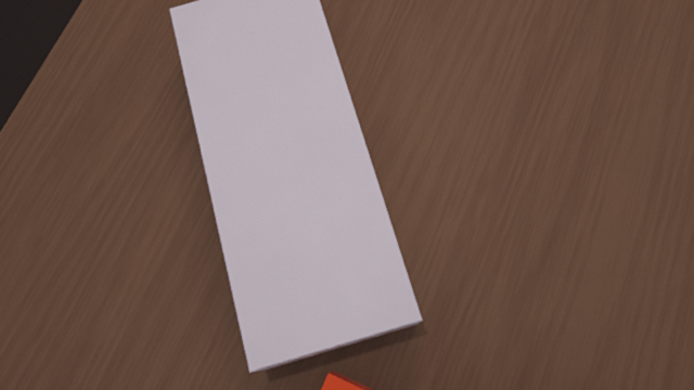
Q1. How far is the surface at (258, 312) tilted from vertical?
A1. 90 degrees

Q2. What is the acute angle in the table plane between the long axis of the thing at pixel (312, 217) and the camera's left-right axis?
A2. 74 degrees

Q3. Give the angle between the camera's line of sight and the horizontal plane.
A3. 73 degrees

